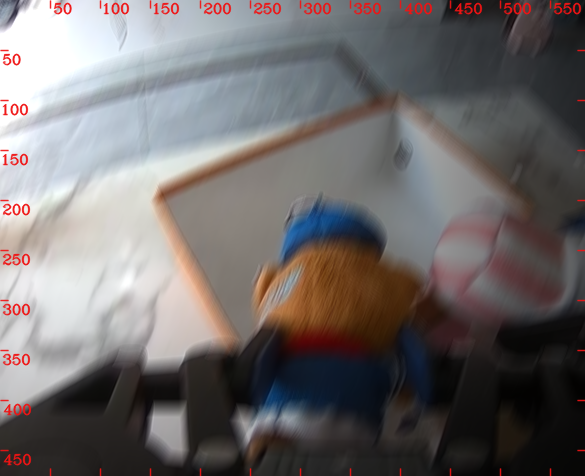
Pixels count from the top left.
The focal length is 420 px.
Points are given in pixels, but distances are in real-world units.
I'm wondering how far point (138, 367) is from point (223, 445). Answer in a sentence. Point (138, 367) lies at a distance from point (223, 445) of about 0.035 metres.
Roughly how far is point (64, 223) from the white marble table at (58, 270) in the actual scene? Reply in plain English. Straight-line distance, point (64, 223) to the white marble table at (58, 270): 0.067 metres.
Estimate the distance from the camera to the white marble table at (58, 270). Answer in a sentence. The camera depth at the white marble table at (58, 270) is 0.432 metres.
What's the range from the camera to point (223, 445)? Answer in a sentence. The distance between the camera and point (223, 445) comes out to 0.067 metres.
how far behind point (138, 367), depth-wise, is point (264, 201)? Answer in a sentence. The depth of point (264, 201) exceeds that of point (138, 367) by 0.361 metres.
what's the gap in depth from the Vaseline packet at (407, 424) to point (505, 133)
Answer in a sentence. Compared with the Vaseline packet at (407, 424), point (505, 133) is farther from the lens by 0.272 metres.
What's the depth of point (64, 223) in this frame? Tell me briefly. From the lens, point (64, 223) is about 0.471 metres away.
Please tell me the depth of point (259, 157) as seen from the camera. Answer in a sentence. The estimated depth of point (259, 157) from the camera is 0.407 metres.
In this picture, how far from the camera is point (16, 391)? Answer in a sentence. The estimated depth of point (16, 391) from the camera is 0.347 metres.
